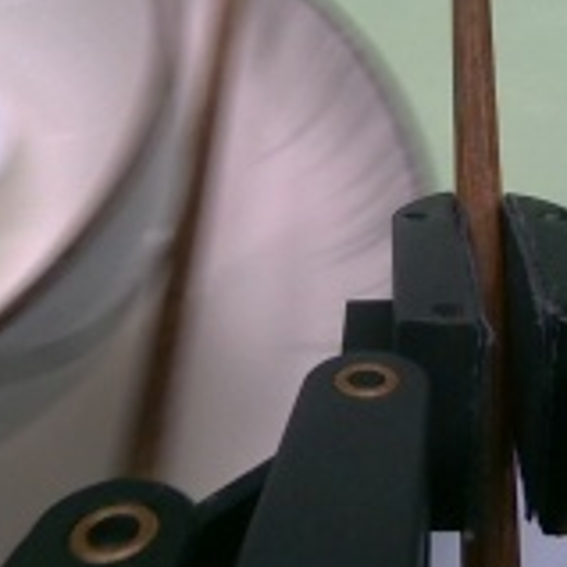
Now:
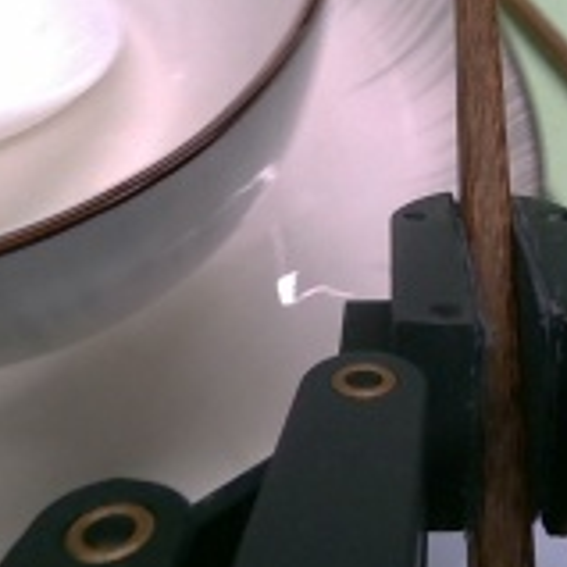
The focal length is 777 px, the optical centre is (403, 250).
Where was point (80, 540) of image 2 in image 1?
on the gripper
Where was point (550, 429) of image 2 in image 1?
on the gripper
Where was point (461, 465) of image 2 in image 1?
on the gripper
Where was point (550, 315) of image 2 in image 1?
on the gripper
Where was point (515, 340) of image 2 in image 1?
on the gripper
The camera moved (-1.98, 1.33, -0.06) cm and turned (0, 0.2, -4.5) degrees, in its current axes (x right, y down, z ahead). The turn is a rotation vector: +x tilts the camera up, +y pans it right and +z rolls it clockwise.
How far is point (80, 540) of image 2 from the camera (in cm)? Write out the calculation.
In image 1: it moves with the camera, so can't triangulate
Estimated depth ≈ 5.7 cm
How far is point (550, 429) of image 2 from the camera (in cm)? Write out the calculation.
In image 1: it moves with the camera, so can't triangulate
Estimated depth ≈ 8.0 cm
